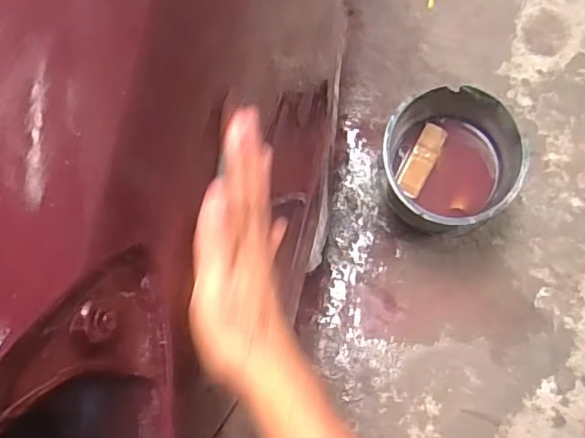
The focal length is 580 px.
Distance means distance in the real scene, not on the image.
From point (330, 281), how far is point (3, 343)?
1.010 metres

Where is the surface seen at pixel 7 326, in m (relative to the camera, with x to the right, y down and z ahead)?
(-0.137, 0.052, 0.270)

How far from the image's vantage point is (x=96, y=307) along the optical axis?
0.329m

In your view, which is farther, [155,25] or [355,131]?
[355,131]

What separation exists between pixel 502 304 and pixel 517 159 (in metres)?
0.313

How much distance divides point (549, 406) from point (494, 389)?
0.110 metres

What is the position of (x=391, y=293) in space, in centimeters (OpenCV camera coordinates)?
(21.0, 16.4, 123.5)

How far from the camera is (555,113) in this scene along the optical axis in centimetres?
125.8

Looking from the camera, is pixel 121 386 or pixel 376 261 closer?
pixel 121 386

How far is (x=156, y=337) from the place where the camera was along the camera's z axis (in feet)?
1.203

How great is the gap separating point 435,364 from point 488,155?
0.434m

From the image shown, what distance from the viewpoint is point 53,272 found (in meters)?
0.288

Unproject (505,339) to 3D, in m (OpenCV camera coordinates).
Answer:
(0.437, 0.253, 1.182)

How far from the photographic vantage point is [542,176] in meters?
1.239

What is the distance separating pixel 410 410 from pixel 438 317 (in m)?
0.206

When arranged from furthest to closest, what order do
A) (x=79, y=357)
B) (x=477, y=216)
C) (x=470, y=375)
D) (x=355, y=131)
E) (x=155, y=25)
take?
(x=355, y=131) → (x=470, y=375) → (x=477, y=216) → (x=155, y=25) → (x=79, y=357)

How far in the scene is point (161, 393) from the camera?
381 millimetres

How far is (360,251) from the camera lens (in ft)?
4.088

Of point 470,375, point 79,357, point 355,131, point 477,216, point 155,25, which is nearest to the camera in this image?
point 79,357

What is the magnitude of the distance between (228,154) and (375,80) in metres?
0.957

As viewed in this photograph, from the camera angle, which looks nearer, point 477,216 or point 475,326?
point 477,216

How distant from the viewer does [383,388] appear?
1200 mm

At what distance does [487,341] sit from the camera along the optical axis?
118.9 centimetres
